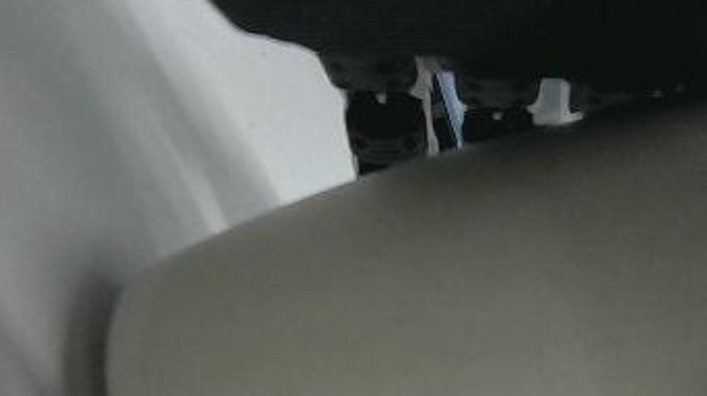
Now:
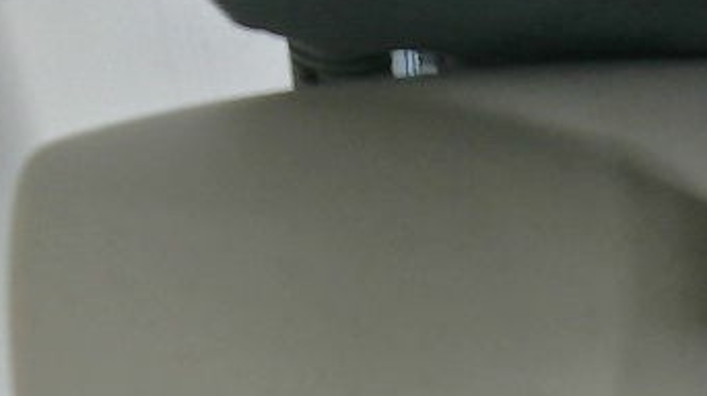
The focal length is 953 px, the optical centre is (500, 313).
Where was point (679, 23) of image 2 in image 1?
on the gripper
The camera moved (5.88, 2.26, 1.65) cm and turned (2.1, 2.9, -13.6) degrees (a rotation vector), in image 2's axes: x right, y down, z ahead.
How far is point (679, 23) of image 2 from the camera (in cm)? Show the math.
Match in image 1: it moves with the camera, so can't triangulate
Estimated depth ≈ 9.4 cm
